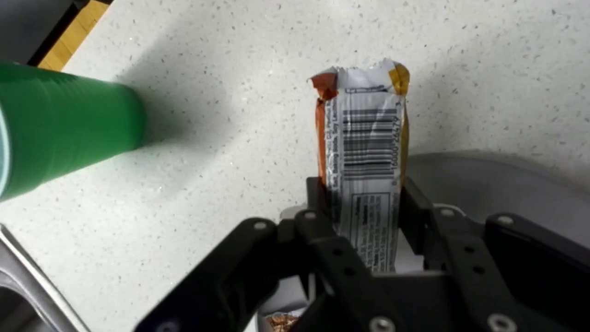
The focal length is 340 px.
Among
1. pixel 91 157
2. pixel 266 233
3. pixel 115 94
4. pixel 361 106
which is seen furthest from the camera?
pixel 115 94

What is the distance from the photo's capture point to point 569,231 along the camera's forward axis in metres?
0.206

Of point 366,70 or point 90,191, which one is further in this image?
point 90,191

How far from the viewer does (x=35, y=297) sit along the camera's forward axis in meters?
0.336

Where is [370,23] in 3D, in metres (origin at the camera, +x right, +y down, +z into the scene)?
(0.047, -0.092, 0.217)

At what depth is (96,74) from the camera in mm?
274

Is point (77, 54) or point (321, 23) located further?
point (77, 54)

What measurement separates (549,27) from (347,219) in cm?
16.4

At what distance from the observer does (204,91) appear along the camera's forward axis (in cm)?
25.4

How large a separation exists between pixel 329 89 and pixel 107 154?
0.172 metres

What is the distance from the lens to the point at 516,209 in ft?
0.695

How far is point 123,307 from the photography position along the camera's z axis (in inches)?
12.28

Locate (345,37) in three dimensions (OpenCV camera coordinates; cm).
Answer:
(3.1, -8.5, 22.2)

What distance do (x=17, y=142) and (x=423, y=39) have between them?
22.9 centimetres

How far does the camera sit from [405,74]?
0.152 metres

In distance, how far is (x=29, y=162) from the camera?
171 mm

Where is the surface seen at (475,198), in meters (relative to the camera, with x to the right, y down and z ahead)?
(0.114, 0.021, 0.217)

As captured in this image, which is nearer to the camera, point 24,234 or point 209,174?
point 209,174

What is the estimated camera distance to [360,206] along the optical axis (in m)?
0.157

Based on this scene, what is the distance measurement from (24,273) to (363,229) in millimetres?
356

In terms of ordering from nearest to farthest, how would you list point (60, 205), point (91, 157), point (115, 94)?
point (91, 157), point (115, 94), point (60, 205)

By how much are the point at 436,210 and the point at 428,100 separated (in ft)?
0.361

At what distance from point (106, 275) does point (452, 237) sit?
12.31 inches
